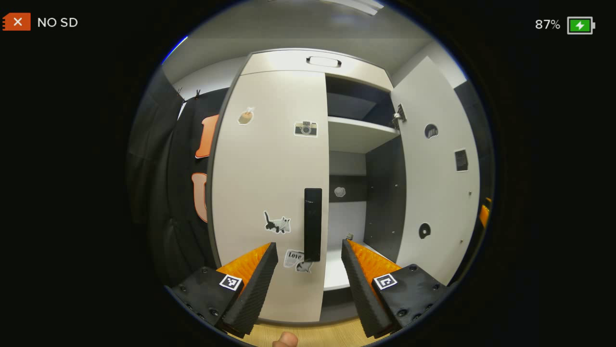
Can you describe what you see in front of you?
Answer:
A pale cabinet with stickers on its doors fills the middle of my round wide-angle view. The right door stands open, showing shelves inside, while the left one is shut. My two gripper fingers, with orange parts and square black-and-white markers near them, reach in from the bottom.
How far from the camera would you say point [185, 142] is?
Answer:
Around 77.3 centimetres
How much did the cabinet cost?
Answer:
Can't tell from the photo.
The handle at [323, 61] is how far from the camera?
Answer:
Around 30.9 centimetres
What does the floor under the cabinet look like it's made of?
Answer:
It looks like light wood or a wood-effect material.
